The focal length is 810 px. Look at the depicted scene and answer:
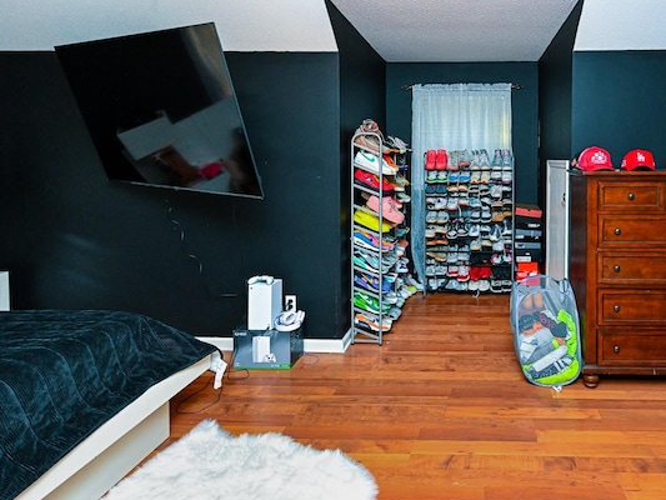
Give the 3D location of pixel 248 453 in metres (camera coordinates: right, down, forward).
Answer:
(-0.37, 0.89, 3.52)

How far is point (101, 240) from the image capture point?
18.6 feet

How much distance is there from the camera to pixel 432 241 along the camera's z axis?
8.00 metres

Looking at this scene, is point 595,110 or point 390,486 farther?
point 595,110

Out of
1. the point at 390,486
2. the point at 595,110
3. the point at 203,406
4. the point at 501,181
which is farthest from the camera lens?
the point at 501,181

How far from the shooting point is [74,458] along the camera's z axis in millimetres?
2786

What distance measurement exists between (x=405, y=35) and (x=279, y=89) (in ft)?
5.31

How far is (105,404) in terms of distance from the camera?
307 cm

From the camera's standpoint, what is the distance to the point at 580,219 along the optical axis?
475cm

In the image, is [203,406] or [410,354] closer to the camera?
[203,406]

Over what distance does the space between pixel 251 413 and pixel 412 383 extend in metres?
1.06

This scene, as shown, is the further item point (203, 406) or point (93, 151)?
point (93, 151)

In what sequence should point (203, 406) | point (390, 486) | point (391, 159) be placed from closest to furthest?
point (390, 486), point (203, 406), point (391, 159)

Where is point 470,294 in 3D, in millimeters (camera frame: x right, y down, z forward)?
(1372, 442, 8003)

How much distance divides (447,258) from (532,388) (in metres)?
3.51

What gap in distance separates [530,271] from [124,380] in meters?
5.17

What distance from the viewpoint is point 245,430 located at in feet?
12.7

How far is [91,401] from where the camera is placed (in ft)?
9.95

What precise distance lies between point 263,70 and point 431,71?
10.9 ft

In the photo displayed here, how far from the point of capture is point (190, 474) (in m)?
3.30

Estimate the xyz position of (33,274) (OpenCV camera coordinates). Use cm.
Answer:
(-211, 17, 572)

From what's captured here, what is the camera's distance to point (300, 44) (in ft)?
17.2

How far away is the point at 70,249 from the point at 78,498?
2968 mm
